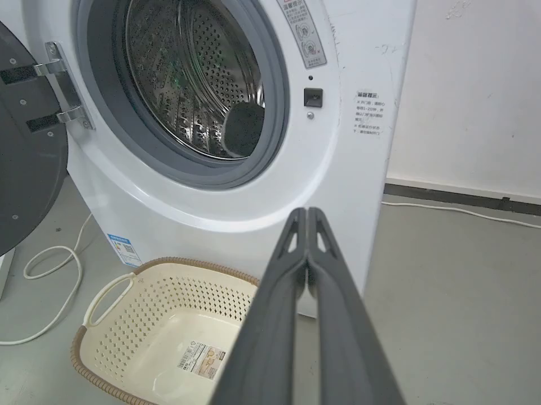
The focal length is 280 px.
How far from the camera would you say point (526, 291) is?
0.597 meters

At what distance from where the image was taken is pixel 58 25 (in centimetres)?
47.8

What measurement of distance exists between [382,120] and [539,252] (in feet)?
2.404

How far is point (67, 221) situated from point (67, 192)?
18.6 centimetres

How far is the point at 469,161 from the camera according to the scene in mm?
767

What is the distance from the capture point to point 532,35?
58.4 centimetres

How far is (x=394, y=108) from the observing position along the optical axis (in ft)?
1.070

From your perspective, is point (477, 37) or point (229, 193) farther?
point (477, 37)

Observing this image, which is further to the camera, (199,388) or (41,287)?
(41,287)

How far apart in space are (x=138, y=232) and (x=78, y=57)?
13.56 inches

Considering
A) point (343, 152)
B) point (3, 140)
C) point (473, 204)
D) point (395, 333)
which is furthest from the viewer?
point (473, 204)

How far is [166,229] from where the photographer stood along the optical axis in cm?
61.2

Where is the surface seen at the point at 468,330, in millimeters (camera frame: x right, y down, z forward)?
(445, 288, 553)

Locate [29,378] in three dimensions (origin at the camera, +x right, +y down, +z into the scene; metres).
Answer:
(-0.524, 0.383, 0.609)

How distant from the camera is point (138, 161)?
0.575 m

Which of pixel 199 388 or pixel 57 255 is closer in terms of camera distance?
pixel 199 388

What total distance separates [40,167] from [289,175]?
0.442 meters

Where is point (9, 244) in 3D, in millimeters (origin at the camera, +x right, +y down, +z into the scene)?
(-464, 76, 528)

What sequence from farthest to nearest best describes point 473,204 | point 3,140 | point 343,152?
point 473,204 → point 3,140 → point 343,152

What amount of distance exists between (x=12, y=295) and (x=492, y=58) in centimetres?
141.3

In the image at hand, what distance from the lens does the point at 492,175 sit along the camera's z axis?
75.9 cm

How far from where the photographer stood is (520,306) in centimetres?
57.2

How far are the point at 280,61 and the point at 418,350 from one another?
0.613 m
